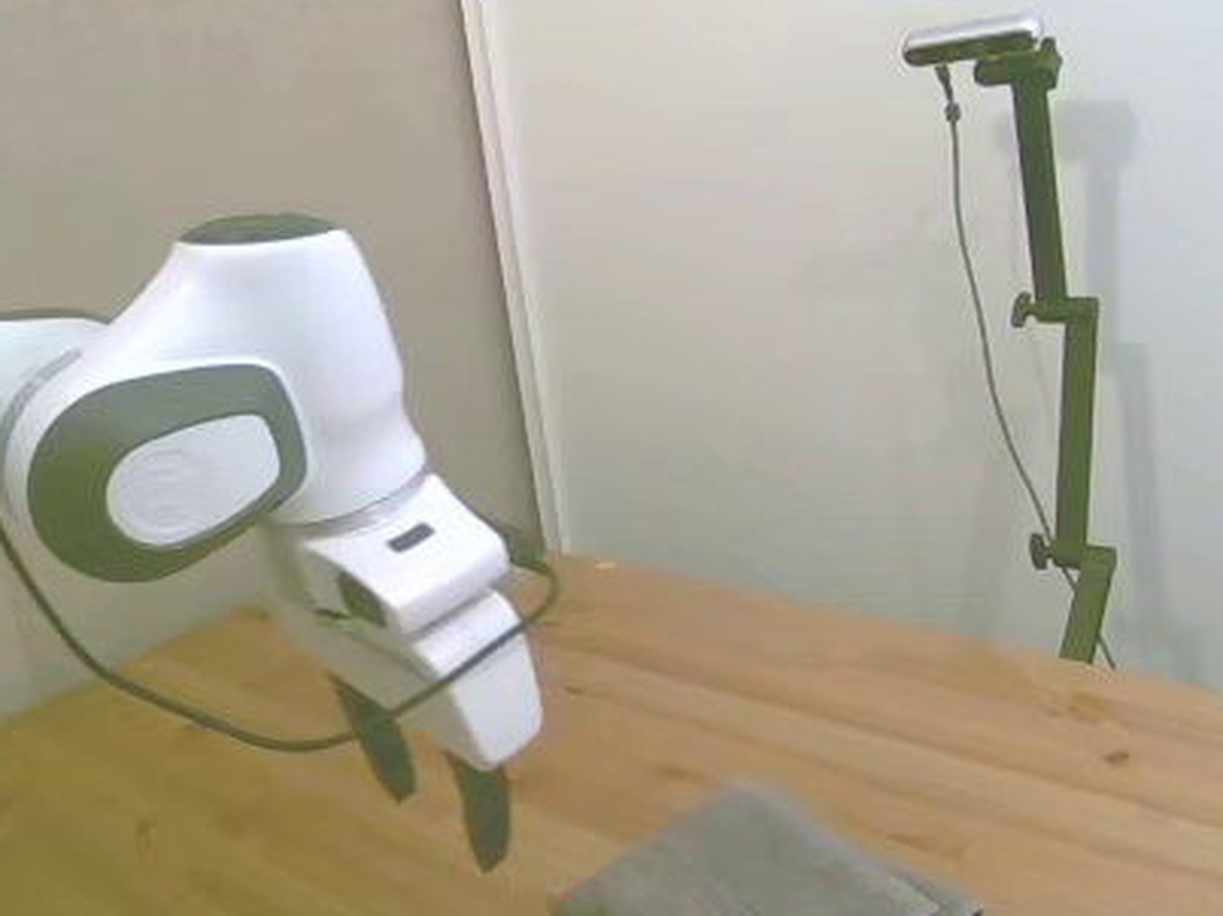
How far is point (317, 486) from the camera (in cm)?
53.2
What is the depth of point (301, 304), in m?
0.51
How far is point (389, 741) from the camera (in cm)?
67.8
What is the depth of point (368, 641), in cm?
59.2
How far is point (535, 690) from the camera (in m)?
0.55
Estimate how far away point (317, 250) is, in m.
0.51
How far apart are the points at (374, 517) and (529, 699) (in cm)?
11.1
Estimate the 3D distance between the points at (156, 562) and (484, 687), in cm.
15.3
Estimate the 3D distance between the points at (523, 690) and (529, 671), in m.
0.009
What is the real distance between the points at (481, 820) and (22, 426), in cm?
29.8
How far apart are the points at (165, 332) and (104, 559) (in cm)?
9.4
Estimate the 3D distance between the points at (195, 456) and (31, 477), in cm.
6.1
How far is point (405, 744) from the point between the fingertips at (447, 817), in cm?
4.9
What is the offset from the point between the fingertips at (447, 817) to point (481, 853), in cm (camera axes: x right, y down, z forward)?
2.3, 0.2, -4.6
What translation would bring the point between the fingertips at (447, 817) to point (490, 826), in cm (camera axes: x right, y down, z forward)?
2.8, -1.3, -4.9
